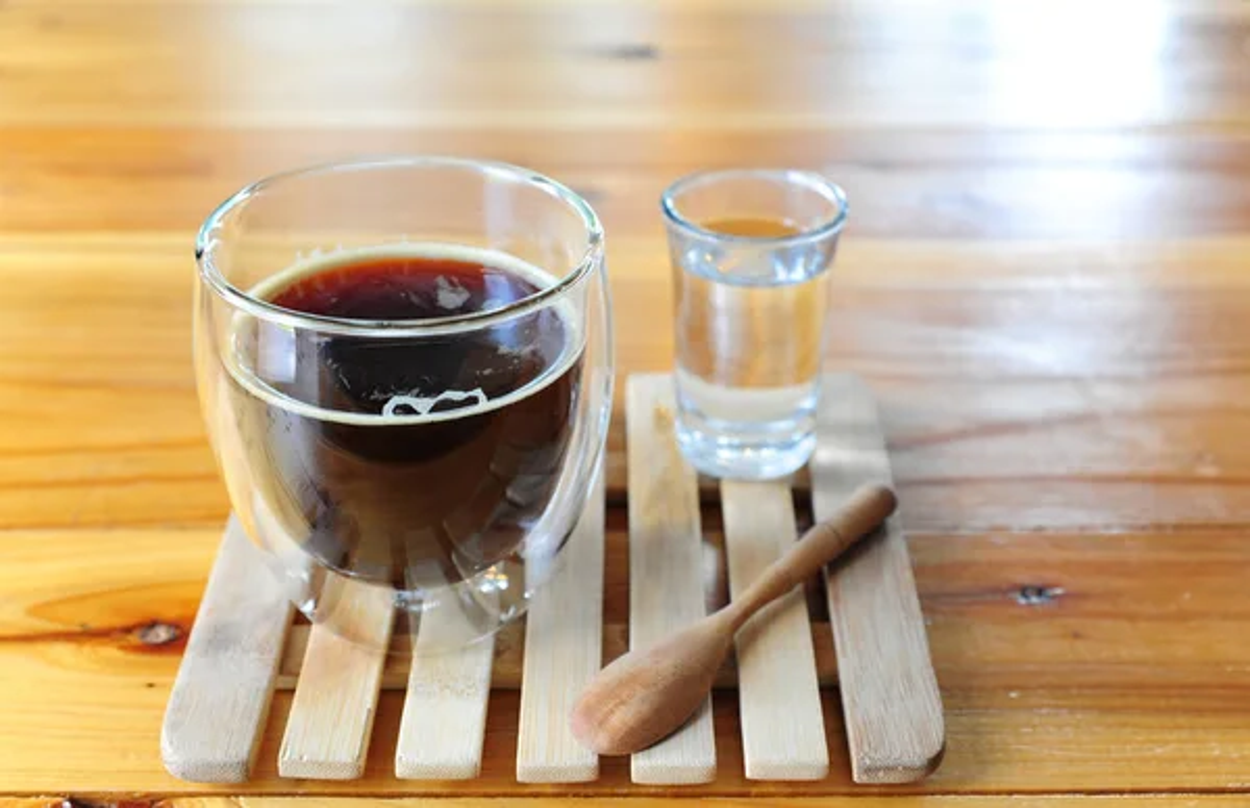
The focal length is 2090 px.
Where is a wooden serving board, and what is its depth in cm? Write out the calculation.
Location: (580, 644)
Endpoints: (173, 700), (917, 600)
Span in the image = √((917 - 173)² + (700 - 600)²) = 751 px
Physical span ≈ 16.0 cm
Depth = focal length · physical span / span in the image = 2090 · 16.0 / 751 = 44.5 cm
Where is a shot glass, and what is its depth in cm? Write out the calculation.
Location: (751, 315)
Endpoints: (744, 477), (757, 169)
Span in the image = √((757 - 744)² + (477 - 169)²) = 308 px
Physical span ≈ 7.6 cm
Depth = focal length · physical span / span in the image = 2090 · 7.6 / 308 = 51.6 cm
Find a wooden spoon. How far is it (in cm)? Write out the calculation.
Location: (705, 644)
Endpoints: (584, 744), (888, 490)
Span in the image = √((888 - 584)² + (744 - 490)²) = 396 px
Physical span ≈ 8.2 cm
Depth = focal length · physical span / span in the image = 2090 · 8.2 / 396 = 43.3 cm
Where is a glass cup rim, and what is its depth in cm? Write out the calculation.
Location: (396, 327)
Endpoints: (196, 261), (601, 240)
Span in the image = √((601 - 196)² + (261 - 240)²) = 406 px
Physical span ≈ 8.3 cm
Depth = focal length · physical span / span in the image = 2090 · 8.3 / 406 = 42.7 cm
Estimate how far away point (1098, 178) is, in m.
0.688
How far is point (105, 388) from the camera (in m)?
0.546
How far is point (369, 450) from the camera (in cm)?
42.8
